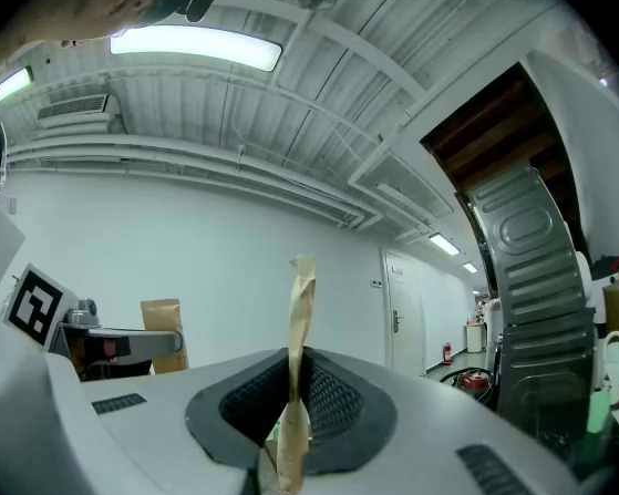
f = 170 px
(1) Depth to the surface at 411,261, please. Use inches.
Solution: Approx. 108.8 inches.
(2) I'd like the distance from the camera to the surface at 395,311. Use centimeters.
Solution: Approx. 217.5 centimeters.
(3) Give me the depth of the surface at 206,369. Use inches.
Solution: Approx. 2.6 inches.
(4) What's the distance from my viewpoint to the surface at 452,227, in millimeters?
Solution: Approx. 2549 millimeters.
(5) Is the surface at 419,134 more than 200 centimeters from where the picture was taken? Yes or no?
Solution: No.
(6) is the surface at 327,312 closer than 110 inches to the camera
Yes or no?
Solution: Yes.
